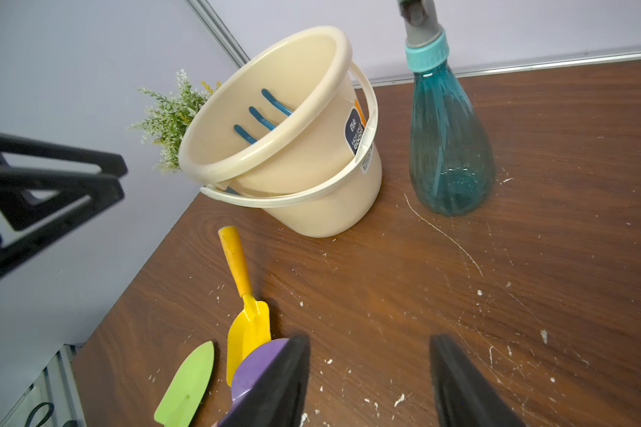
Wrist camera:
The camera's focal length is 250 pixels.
[request] vertically in the picture, does the spray bottle at 451,149 go down or up to reach the yellow scoop at 249,333? Return JSON.
[reply] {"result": "down"}
[request] In the image, does the gripper appear to the left of the spray bottle at 451,149? Return JSON.
[reply] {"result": true}
[request] Which side of the frame should the yellow scoop at 249,333 be slid toward to align with the gripper? Return JSON.
[reply] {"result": "right"}
